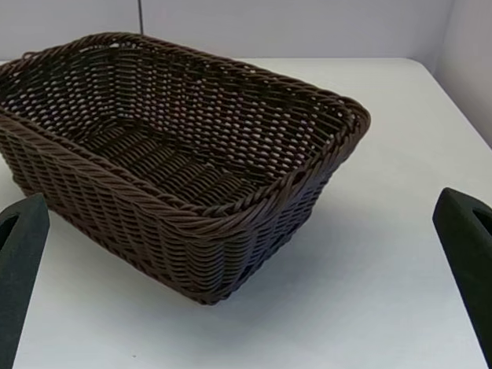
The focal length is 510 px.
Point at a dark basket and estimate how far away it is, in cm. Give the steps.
Position in the image: (168, 156)
Endpoints: (80, 230), (201, 52)
Apparent size = sqrt((201 - 80)^2 + (230 - 52)^2) = 215 px
Real size: about 19.4 cm
Distance = focal length * real size / apparent size = 510 * 19.4 / 215 = 46.0 cm
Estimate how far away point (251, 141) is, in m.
0.45
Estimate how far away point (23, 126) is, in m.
0.37
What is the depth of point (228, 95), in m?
0.45
